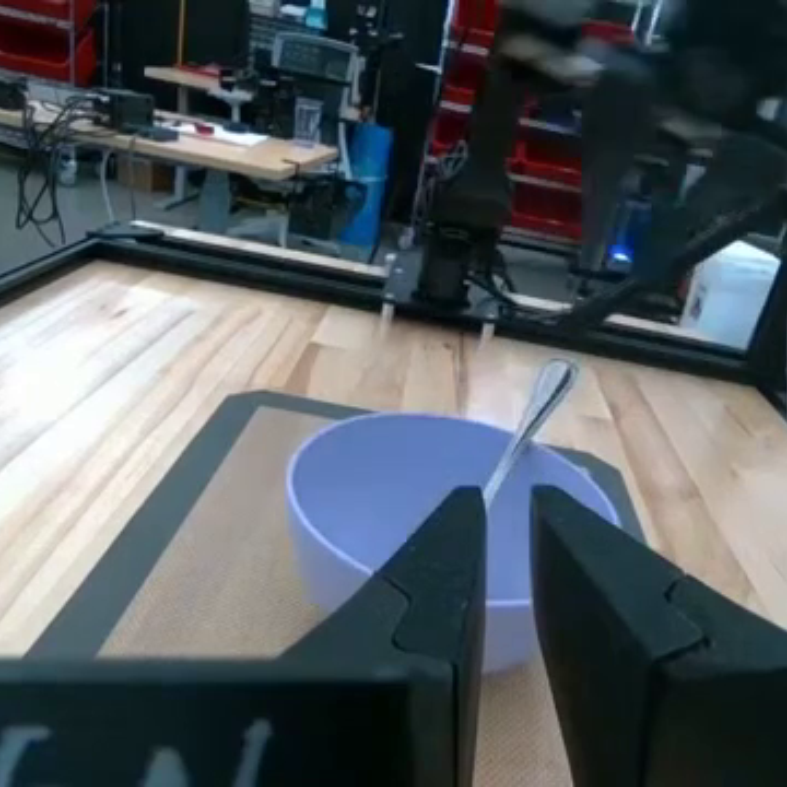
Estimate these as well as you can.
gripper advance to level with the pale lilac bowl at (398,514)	23 centimetres
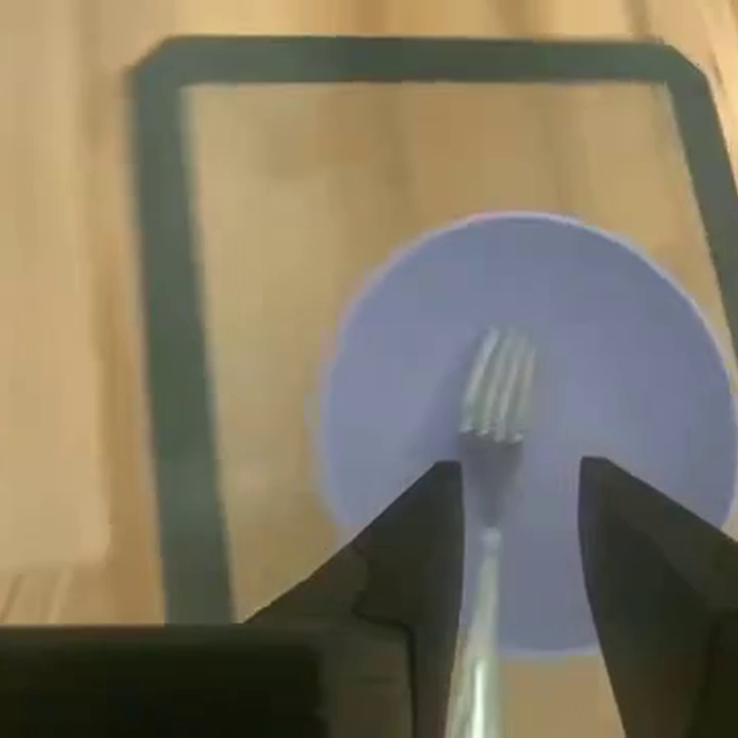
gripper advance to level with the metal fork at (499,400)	16 centimetres
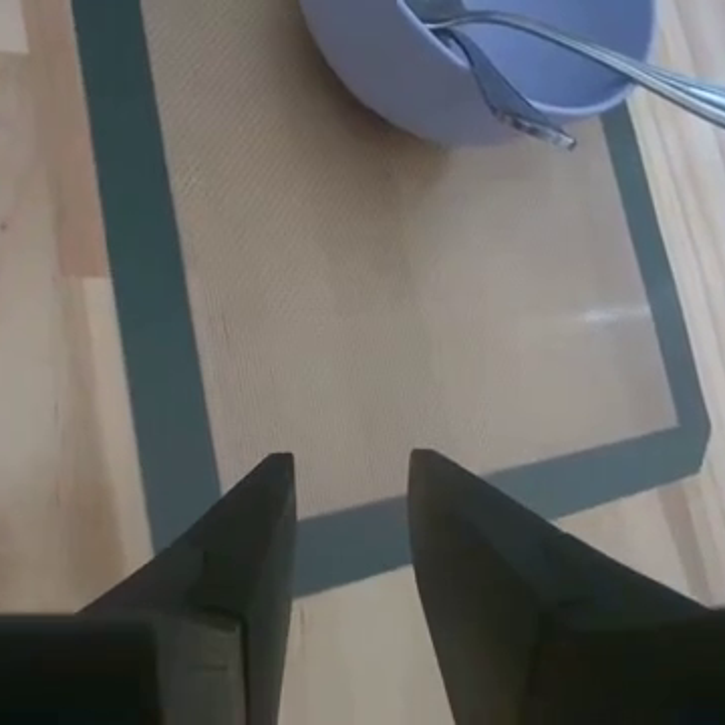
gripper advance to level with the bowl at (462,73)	12 centimetres
